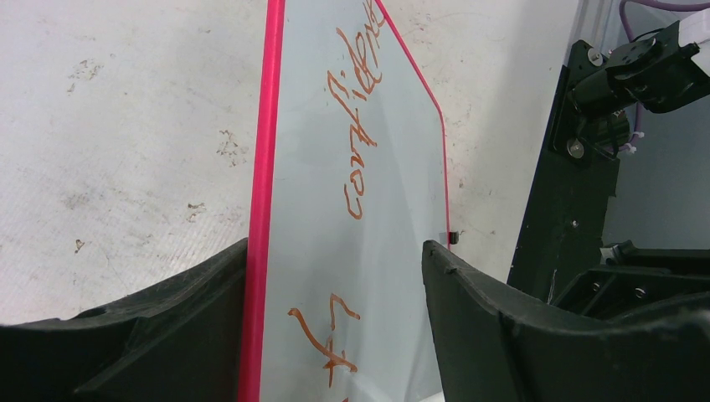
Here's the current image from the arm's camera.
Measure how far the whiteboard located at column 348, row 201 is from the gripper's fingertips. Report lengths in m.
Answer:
around 0.038 m
